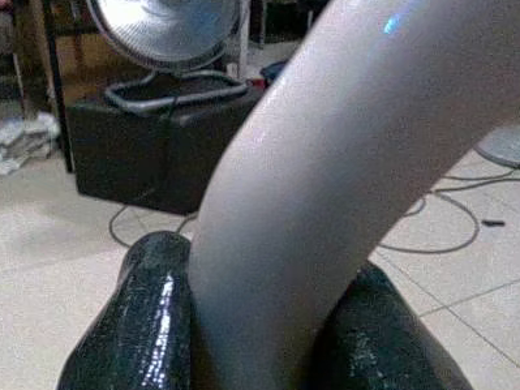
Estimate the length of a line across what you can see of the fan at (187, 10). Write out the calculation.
True size ≈ 39.0 cm
Endpoints: (90, 10), (241, 10)
Size in pixels = 241 - 90 = 151 px
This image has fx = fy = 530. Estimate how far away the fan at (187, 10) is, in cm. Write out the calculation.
Distance from the camera = focal length · true size / size in pixels = 530 · 39.0 / 151 = 136.9 cm
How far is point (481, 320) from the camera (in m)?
1.105
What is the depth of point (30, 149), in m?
1.793
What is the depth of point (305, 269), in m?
0.064
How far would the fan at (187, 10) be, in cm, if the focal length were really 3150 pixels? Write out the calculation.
Distance from the camera = focal length · true size / size in pixels = 3150 · 39.0 / 151 = 813.6 cm
